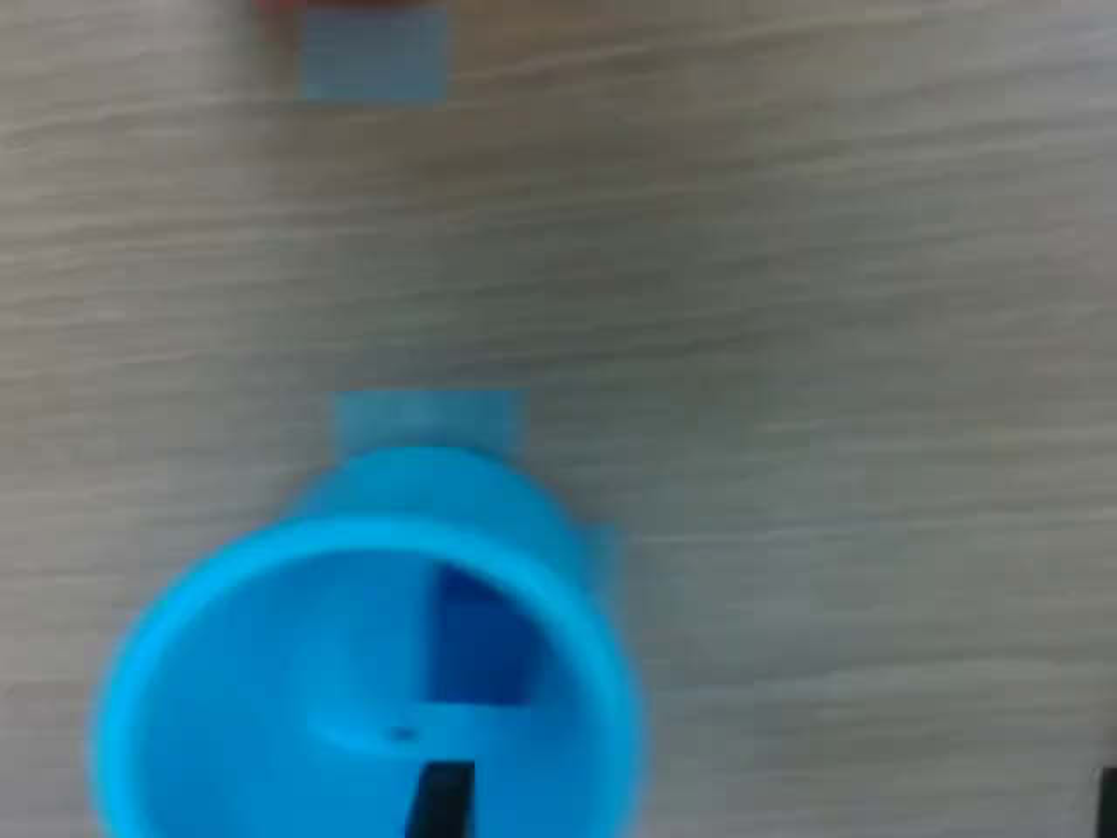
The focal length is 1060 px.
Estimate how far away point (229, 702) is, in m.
0.243
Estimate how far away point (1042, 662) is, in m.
0.274
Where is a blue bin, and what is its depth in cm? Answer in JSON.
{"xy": [409, 629], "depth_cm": 26.9}
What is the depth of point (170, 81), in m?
0.235
